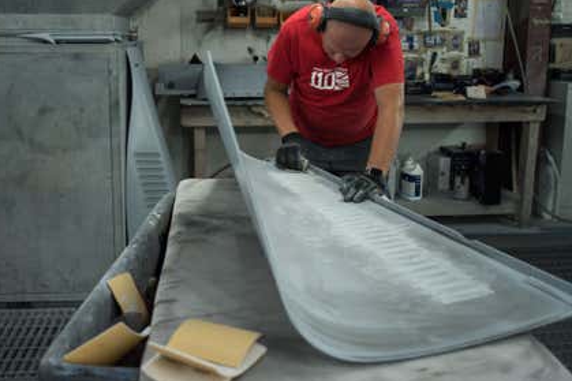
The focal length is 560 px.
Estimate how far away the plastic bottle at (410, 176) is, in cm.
379.1
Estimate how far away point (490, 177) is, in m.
3.70
